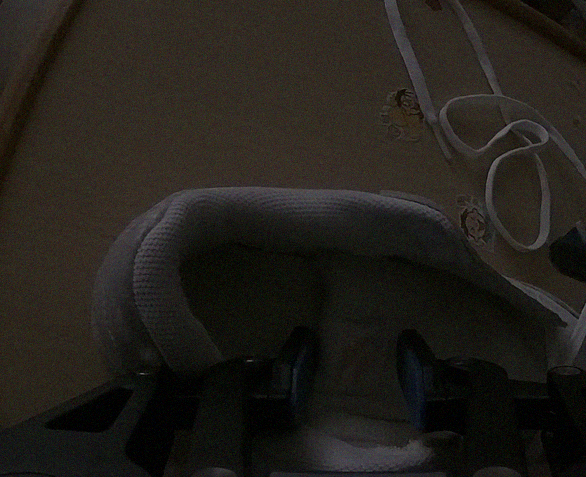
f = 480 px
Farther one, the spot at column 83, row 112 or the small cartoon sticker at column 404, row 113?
The small cartoon sticker at column 404, row 113, by depth.

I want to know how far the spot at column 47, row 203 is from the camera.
Depth: 18.4cm.

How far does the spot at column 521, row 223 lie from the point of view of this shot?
That's 26.1cm.

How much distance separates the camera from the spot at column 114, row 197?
Around 19.5cm.

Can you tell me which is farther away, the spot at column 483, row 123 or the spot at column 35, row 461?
The spot at column 483, row 123 is the farther one.

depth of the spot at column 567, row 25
98.1cm.

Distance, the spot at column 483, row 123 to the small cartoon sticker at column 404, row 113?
About 5.8cm, straight-line.

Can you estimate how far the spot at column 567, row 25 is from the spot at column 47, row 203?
Estimated: 123.1cm.

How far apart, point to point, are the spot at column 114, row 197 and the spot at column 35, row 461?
approx 14.6cm

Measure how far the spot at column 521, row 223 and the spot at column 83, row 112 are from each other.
It's about 24.2cm.

